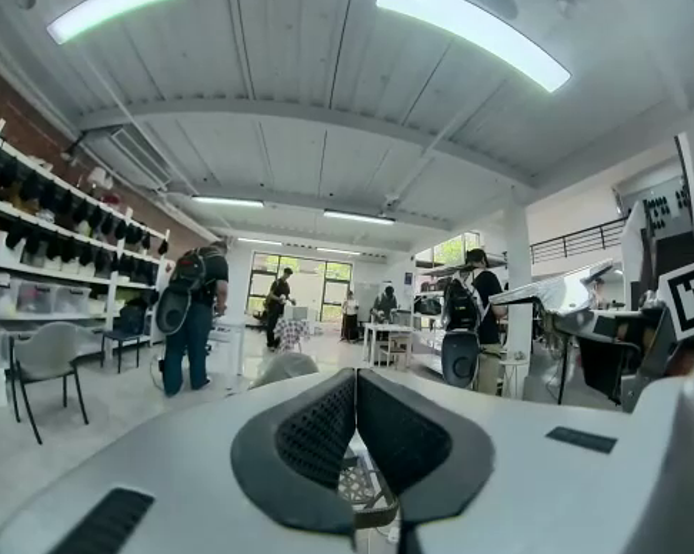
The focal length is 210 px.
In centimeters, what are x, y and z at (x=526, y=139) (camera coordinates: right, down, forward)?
(185.5, -140.1, 156.1)

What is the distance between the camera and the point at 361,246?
15.886ft

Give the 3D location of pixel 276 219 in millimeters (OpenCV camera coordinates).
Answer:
(-1581, -1278, 4563)

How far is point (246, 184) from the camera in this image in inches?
126.44

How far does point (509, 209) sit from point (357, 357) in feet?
12.183

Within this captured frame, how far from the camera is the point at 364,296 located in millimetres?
5168

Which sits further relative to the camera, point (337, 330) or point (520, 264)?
point (337, 330)

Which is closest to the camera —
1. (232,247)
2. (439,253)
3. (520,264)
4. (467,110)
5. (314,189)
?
(467,110)

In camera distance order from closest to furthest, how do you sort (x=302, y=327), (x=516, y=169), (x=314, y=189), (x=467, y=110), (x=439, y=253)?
(x=467, y=110) < (x=516, y=169) < (x=314, y=189) < (x=302, y=327) < (x=439, y=253)

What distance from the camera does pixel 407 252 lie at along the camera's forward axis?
4.889 m

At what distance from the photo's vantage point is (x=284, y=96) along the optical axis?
153.2 centimetres

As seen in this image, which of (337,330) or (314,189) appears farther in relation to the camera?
(337,330)

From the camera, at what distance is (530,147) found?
5.447ft

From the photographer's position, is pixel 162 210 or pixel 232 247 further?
pixel 232 247

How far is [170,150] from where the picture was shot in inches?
86.83

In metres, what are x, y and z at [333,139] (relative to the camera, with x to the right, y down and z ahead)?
(-0.157, -1.513, 2.093)

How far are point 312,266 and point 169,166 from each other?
3.582 meters

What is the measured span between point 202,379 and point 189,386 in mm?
315

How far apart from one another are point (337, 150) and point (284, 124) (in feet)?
2.220

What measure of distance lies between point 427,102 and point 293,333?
384.0cm

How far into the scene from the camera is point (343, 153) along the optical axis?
2.338 metres

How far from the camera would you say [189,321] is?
70.64 inches

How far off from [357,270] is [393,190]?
258.9 centimetres
